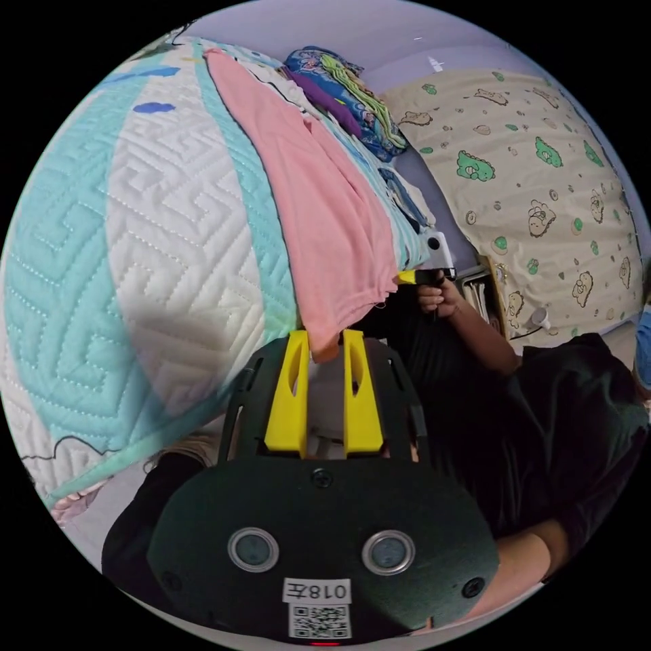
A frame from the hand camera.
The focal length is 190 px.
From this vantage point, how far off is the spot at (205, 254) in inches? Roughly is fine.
4in

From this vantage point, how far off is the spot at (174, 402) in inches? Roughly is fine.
4in

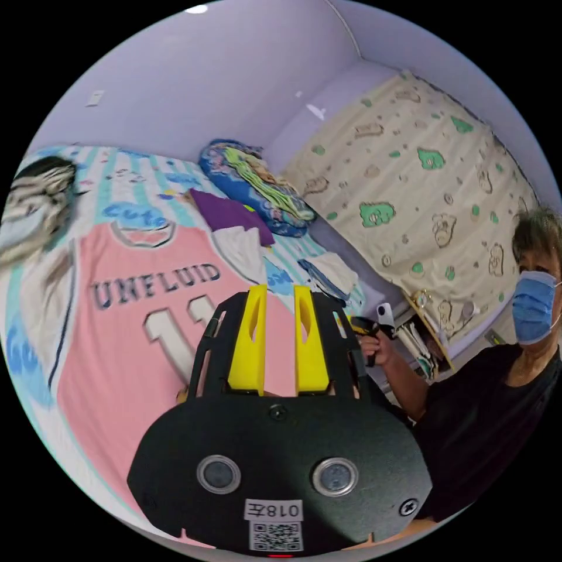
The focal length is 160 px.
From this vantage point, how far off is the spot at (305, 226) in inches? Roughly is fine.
61in

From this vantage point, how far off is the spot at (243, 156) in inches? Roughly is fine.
50in

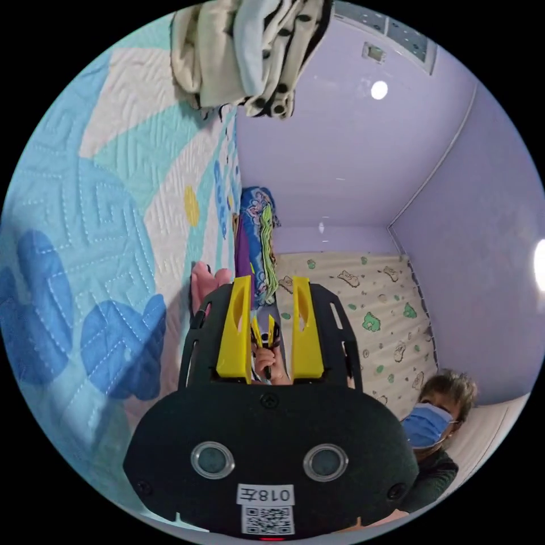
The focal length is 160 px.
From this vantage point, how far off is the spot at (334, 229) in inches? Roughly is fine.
96in

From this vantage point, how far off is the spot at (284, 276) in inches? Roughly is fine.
77in

